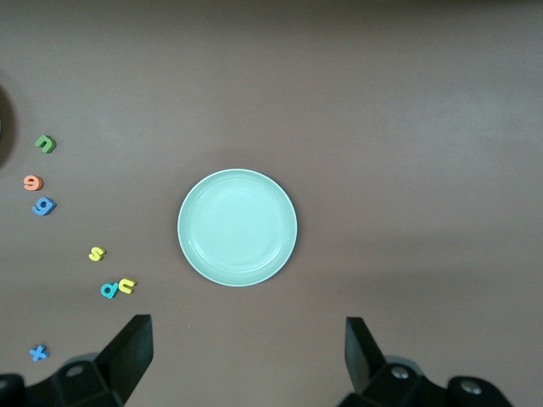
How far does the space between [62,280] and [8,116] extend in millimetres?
293

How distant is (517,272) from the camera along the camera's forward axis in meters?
0.588

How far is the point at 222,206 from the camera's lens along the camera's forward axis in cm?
56.3

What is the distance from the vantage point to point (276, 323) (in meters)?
0.591

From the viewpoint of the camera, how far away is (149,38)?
1.768ft

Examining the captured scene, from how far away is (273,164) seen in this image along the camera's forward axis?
0.562 meters

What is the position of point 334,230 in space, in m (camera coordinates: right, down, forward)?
(0.107, 0.044, 0.575)

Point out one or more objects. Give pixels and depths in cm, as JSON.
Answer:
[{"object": "green plate", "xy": [237, 227], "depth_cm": 56.7}]

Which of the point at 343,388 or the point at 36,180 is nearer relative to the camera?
the point at 36,180

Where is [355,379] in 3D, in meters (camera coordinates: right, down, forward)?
(0.032, 0.069, 0.128)

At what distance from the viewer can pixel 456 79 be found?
1.814 ft

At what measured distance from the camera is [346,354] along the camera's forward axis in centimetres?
14.6

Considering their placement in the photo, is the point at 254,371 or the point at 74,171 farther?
the point at 254,371

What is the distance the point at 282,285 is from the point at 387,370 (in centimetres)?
48.6

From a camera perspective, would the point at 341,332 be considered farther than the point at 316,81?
Yes

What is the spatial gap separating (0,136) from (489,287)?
2.936 feet

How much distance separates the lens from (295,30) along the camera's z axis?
541 millimetres

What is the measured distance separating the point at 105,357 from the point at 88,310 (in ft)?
1.837
